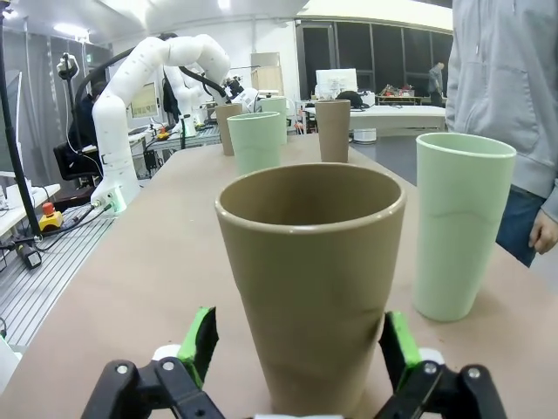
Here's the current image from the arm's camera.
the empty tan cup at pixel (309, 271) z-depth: 0.11 m
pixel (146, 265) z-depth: 0.40 m
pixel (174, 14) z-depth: 4.39 m
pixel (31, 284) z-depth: 0.61 m
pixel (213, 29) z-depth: 5.18 m
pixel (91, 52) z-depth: 4.82 m
